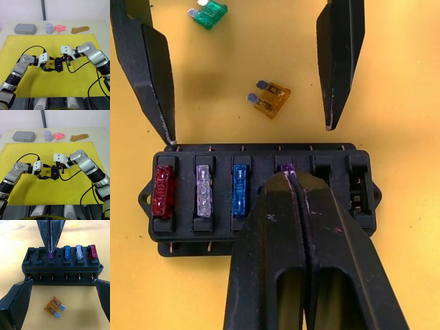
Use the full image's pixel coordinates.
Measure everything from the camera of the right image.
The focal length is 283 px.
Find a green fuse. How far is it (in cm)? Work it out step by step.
Position in the image: (208, 12)
Edges: (197, 22), (217, 2)
Apparent span = √((217 - 197)² + (22 - 2)²) = 28 px
Real span ≈ 1.6 cm
Distance from the camera = focal length × real span / apparent span = 283 × 1.6 / 28 = 16.2 cm
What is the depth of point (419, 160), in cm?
13.4
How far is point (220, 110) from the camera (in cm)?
14.4
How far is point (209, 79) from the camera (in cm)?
14.8
